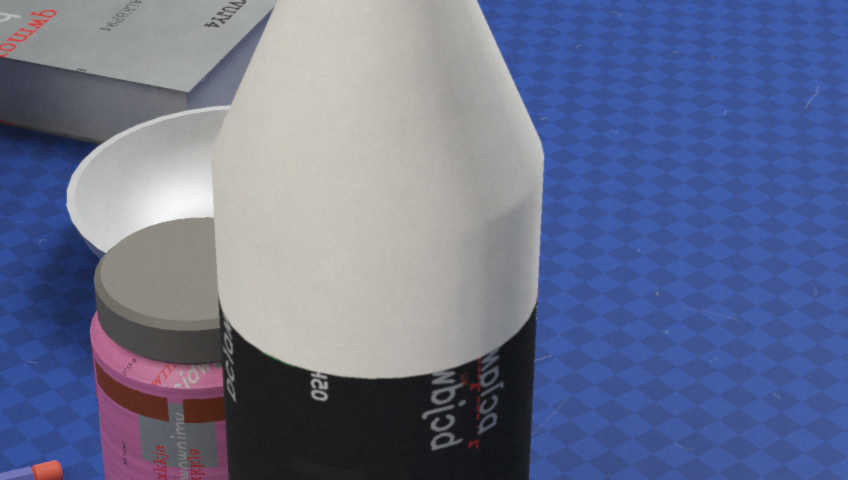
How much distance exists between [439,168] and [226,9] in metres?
0.459

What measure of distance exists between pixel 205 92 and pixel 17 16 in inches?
3.91

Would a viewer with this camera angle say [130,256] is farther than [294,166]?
Yes

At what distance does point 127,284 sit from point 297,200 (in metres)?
0.152

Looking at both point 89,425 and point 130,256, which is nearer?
point 130,256

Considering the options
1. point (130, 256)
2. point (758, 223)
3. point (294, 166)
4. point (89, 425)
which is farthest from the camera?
point (758, 223)

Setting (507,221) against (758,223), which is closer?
(507,221)

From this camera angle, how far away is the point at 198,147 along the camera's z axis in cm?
78.5

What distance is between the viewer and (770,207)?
2.591 ft

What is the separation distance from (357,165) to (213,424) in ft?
0.543

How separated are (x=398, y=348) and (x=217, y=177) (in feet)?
0.182

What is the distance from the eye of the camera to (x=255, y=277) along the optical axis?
17.23 inches

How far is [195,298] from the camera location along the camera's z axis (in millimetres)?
555

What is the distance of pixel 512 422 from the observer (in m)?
0.467

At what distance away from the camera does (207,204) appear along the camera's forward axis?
778 millimetres

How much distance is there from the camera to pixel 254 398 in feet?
1.501

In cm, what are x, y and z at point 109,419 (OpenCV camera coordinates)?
(-9.2, 5.2, 57.5)

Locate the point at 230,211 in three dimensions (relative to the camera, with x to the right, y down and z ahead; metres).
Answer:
(-0.043, -0.006, 0.437)

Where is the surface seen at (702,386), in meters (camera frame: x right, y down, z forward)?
(0.097, 0.051, 0.688)

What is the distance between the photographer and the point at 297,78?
42.0 centimetres

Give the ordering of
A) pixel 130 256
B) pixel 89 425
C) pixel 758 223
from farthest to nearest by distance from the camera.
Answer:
pixel 758 223, pixel 89 425, pixel 130 256

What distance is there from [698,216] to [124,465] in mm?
294

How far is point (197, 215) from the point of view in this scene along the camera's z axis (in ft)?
2.537
